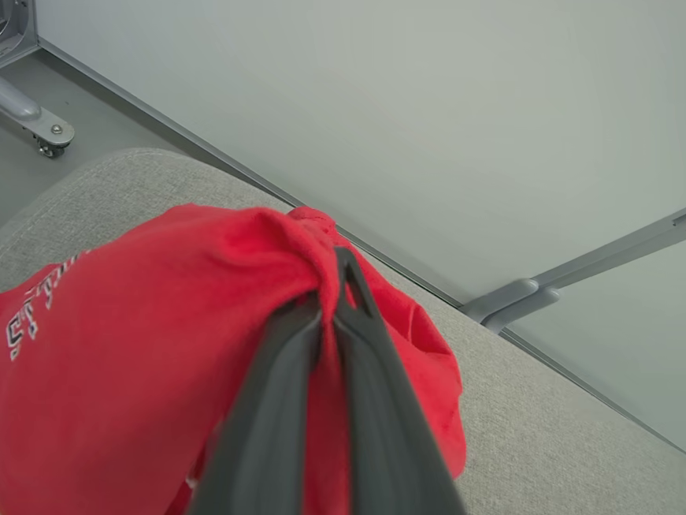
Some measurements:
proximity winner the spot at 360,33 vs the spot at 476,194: the spot at 360,33
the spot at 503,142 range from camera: 51 cm
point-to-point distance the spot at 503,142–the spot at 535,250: 22 cm
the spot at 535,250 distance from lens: 65 cm
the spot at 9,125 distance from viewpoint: 53 cm
